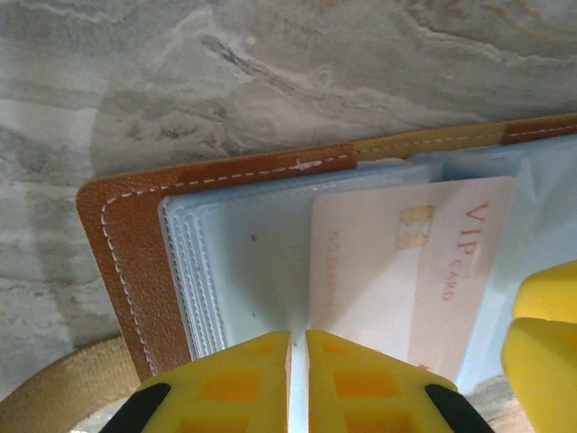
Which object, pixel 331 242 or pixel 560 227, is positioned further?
pixel 560 227

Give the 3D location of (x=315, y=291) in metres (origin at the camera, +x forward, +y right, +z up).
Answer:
(0.092, 0.006, -0.019)

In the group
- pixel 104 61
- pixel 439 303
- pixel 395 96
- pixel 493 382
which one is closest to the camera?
pixel 104 61

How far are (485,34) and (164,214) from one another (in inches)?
3.33

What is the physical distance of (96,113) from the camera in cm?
6.5

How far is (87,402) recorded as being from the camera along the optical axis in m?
0.088

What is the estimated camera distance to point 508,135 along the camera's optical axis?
0.095 m

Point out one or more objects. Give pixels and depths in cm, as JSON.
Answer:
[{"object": "tan strap", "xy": [54, 407], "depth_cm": 8.4}, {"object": "whitish-pink credit card", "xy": [397, 271], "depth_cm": 9.6}]

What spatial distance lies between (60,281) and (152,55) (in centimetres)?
5.2

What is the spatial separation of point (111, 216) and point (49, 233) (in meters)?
0.013

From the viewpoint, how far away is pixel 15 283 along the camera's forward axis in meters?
0.074

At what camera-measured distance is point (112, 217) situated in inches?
2.84

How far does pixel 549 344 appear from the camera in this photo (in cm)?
7.3

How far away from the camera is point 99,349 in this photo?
0.283 ft

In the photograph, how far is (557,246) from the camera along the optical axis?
113 millimetres

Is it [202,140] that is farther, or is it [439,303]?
[439,303]

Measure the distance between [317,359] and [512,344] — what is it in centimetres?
4.8

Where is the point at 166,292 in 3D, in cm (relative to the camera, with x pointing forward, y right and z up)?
(8.2, -3.0, -1.8)
